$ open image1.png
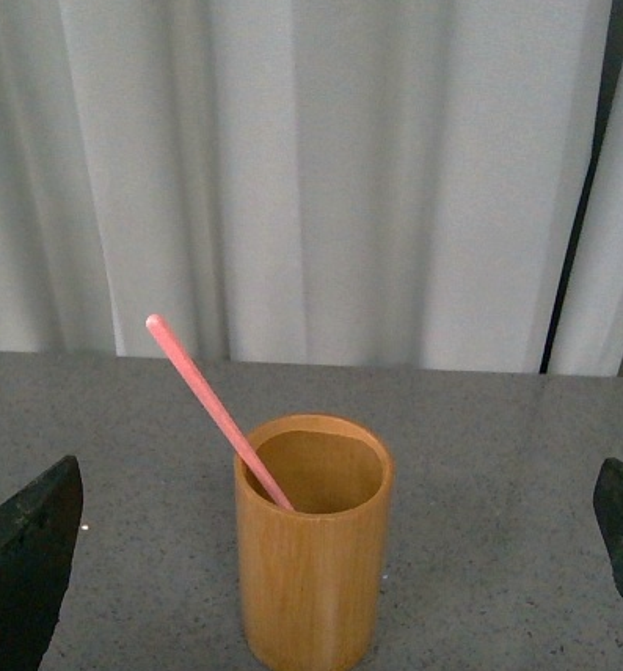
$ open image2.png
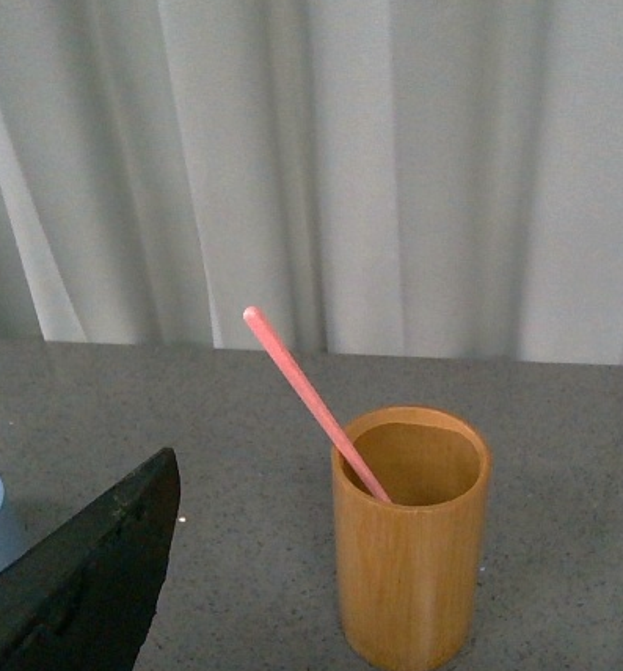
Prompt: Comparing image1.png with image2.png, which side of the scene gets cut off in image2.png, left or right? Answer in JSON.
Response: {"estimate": "right"}

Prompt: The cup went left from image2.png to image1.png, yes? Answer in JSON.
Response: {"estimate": "yes"}

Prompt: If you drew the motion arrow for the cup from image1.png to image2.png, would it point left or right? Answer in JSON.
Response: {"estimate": "right"}

